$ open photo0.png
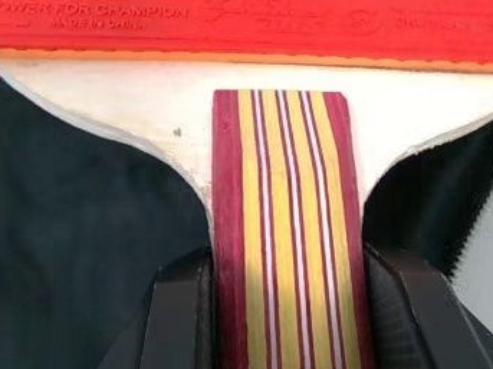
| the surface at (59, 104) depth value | 10.7 centimeters. |
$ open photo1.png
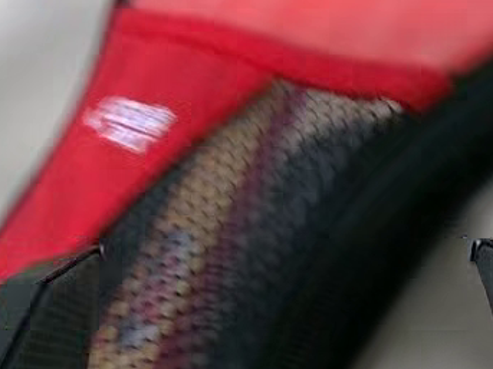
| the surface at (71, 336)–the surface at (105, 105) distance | 10.8 centimeters. |
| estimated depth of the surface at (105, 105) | 17.9 centimeters. |
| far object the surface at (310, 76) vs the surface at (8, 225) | The surface at (8, 225). |
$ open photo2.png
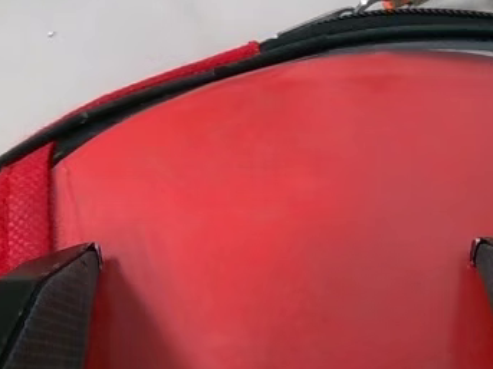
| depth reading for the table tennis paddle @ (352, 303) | 9.8 centimeters. |
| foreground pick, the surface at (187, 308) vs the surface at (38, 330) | The surface at (38, 330). |
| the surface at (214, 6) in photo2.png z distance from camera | 15.6 centimeters. |
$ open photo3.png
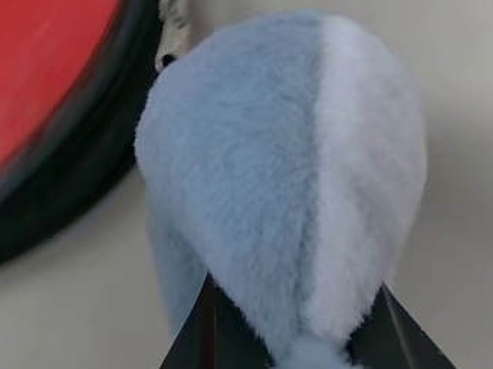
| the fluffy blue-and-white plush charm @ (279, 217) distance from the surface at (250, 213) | 0.4 centimeters. |
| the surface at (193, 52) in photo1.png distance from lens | 17.2 centimeters. |
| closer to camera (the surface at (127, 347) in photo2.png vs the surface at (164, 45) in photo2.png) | The surface at (127, 347) in photo2.png. |
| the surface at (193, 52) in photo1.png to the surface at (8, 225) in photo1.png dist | 8.2 centimeters. |
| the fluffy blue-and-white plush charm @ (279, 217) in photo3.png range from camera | 6.5 centimeters. |
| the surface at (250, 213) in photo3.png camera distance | 6.7 centimeters. |
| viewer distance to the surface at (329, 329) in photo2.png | 9.6 centimeters. |
